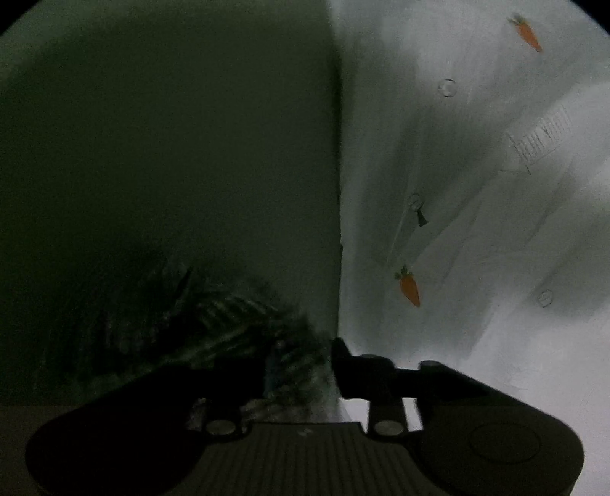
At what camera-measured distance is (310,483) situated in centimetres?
4.3

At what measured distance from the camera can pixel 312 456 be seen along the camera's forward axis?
0.166 ft
